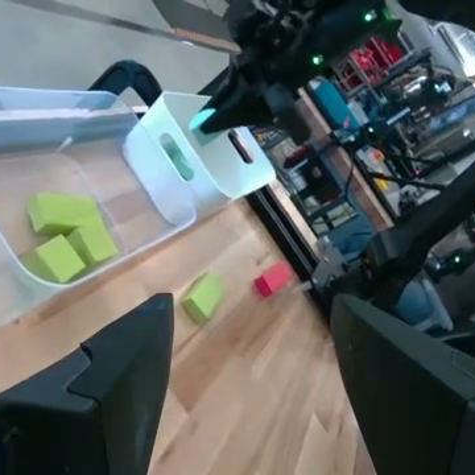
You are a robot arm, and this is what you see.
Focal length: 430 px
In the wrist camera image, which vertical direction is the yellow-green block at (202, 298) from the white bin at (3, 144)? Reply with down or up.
down
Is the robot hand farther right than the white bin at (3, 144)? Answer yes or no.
yes
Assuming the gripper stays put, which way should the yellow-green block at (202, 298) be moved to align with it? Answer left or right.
right
